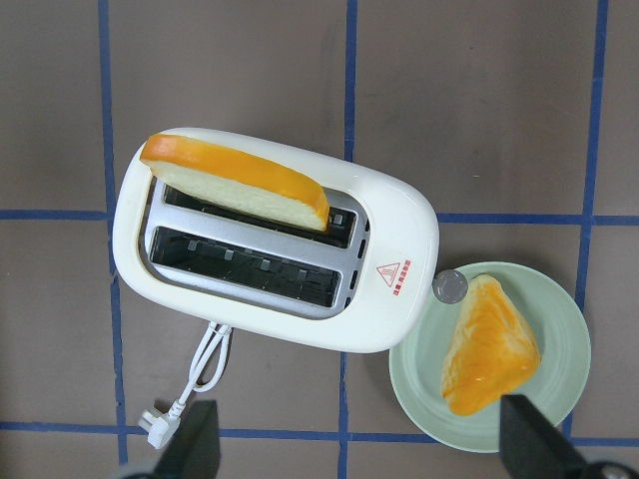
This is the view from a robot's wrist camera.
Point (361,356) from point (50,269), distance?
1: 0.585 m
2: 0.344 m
2

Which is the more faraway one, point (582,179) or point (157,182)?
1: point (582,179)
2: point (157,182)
1

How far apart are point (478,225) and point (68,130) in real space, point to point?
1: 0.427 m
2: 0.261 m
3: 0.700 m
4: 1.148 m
1

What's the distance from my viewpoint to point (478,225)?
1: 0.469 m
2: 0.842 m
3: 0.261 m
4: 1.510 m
1

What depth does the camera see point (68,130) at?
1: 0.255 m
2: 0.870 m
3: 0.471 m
3

